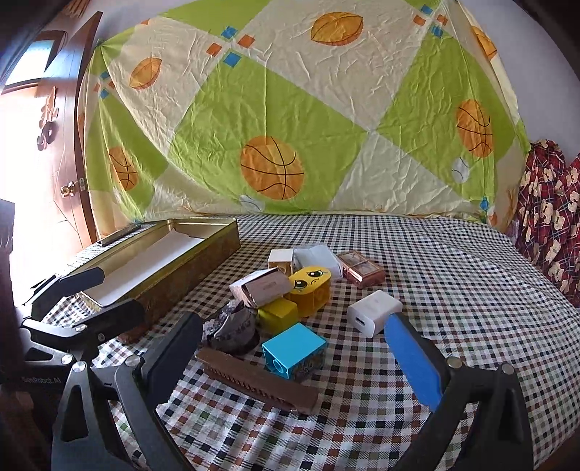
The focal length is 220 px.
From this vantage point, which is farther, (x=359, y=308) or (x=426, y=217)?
(x=426, y=217)

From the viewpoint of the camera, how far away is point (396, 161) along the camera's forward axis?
1.481 ft

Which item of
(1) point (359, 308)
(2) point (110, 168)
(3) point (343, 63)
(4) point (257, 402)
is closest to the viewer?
(4) point (257, 402)

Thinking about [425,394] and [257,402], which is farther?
[257,402]

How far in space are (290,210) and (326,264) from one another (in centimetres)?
29.0

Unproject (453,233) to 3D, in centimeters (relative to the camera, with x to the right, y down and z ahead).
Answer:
(34.9, -3.4, 39.2)

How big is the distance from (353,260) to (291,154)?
309 mm

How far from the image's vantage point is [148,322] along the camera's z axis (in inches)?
8.12

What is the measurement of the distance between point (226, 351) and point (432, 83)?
2.166 ft

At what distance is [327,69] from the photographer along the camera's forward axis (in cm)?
38.5

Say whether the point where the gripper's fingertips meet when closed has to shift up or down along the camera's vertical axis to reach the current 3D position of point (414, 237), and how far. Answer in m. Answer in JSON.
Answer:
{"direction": "up", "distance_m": 0.061}

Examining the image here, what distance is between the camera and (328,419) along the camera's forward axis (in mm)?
121

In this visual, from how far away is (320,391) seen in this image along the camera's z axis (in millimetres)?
144

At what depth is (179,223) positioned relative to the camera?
45.4cm

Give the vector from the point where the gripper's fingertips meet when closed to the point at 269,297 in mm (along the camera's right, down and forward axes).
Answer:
(-22, 6, 63)

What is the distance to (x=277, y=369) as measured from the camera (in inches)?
5.99

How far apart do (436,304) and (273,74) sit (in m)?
0.56

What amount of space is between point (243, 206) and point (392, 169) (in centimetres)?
39.0

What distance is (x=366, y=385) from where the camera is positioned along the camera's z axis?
0.14 m

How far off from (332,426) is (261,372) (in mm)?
64

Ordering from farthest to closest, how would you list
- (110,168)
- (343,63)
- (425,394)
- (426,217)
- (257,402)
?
1. (110,168)
2. (426,217)
3. (343,63)
4. (257,402)
5. (425,394)

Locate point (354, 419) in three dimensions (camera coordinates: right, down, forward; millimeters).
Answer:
(43, 119, 118)

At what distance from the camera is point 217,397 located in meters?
0.14

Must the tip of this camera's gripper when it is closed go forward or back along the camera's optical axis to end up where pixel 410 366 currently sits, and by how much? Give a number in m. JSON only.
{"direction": "back", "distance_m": 0.053}

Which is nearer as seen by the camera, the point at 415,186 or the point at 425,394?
the point at 425,394

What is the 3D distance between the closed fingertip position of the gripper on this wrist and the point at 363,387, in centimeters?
9.0

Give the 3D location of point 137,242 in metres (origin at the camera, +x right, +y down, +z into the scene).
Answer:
(-0.313, -0.014, 0.371)
